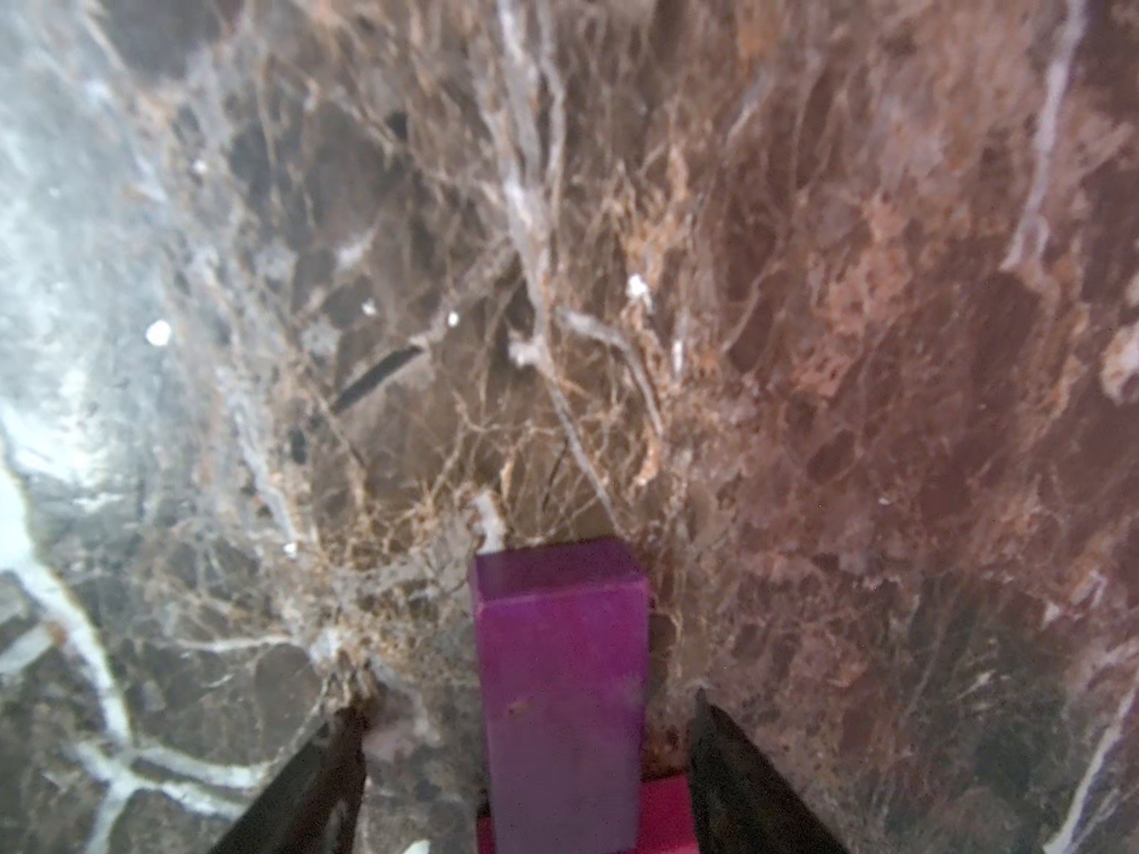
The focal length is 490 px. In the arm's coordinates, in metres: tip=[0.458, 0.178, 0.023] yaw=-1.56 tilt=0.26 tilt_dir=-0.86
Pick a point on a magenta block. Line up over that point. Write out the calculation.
Magenta block: at (661, 817)
Where the gripper would land: (525, 729)
Gap right in the image ≈ 0.029 m
Gap up in the image ≈ -0.024 m
Image right, in the arm's axes = (cos(yaw), sin(yaw)) = (cos(-1.56), sin(-1.56)) = (0.011, -1.000)
Image up, in the arm's axes = (-sin(yaw), cos(yaw)) = (1.000, 0.011)
Move = gap right × image right + gap up × image up = 0.029 × (0.011, -1.000) + (-0.024) × (1.000, 0.011) = (-0.024, -0.029) m
Goal = tip + move = (0.458, 0.178) + (-0.024, -0.029) = (0.434, 0.149) m
Length of the move = √((-0.024)² + (-0.029)²) = 0.038 m
Already lined up (within 0.02 m)? 0.038 ≥ 0.02, so no
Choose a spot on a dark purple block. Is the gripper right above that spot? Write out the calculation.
Dark purple block: at (559, 704)
Where the gripper would land: (525, 729)
Gap right in the image ≈ 0.004 m
Gap up in the image ≈ 0.012 m
Image right, in the arm's axes = (cos(yaw), sin(yaw)) = (cos(-1.56), sin(-1.56)) = (0.011, -1.000)
Image up, in the arm's axes = (-sin(yaw), cos(yaw)) = (1.000, 0.011)
Move = gap right × image right + gap up × image up = 0.004 × (0.011, -1.000) + 0.012 × (1.000, 0.011) = (0.012, -0.004) m
Goal = tip + move = (0.458, 0.178) + (0.012, -0.004) = (0.470, 0.174) m
Length of the move = √(0.012² + (-0.004)²) = 0.013 m
Lined up (within 0.02 m)? 0.013 < 0.02, so yes
